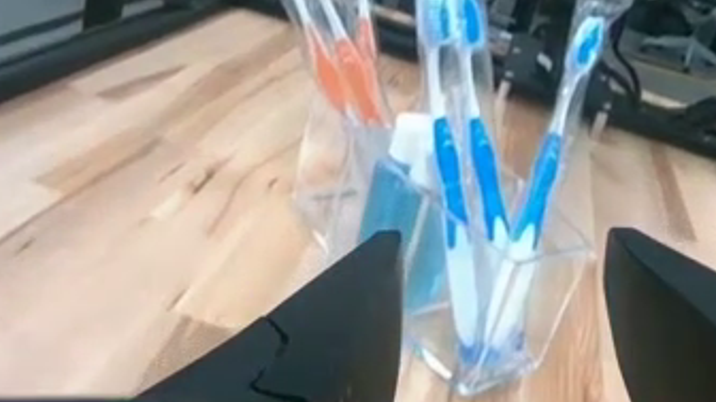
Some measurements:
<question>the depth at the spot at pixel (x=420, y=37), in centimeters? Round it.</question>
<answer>About 31 cm from the camera.</answer>
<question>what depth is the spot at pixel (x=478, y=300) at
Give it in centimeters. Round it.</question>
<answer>33 cm from the camera.</answer>
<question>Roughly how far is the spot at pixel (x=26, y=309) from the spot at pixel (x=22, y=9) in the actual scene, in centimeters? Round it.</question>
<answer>Somewhere around 282 cm.</answer>
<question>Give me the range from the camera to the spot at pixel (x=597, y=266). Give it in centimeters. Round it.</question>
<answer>Roughly 46 cm from the viewpoint.</answer>
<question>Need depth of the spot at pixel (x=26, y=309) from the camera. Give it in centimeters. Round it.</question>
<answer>32 cm from the camera.</answer>
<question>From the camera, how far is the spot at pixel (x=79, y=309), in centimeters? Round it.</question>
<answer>Close to 33 cm.</answer>
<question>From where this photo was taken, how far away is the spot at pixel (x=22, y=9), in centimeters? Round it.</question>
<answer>About 278 cm.</answer>
